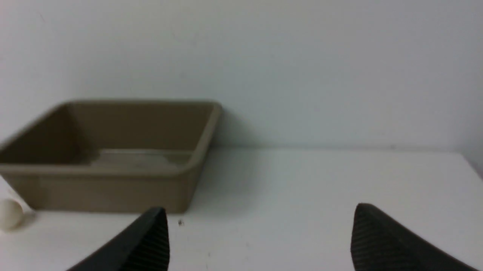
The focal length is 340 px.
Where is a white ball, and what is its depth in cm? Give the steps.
Position in the image: (10, 208)
Endpoints: (11, 199), (11, 228)
Span in pixels = 228 - 199 = 29 px
Physical span ~ 4.0 cm
Depth = focal length * physical span / span in pixels = 340 * 4.0 / 29 = 46.9 cm
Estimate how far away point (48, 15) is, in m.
0.572
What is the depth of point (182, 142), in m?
0.638
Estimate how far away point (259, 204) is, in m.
0.510
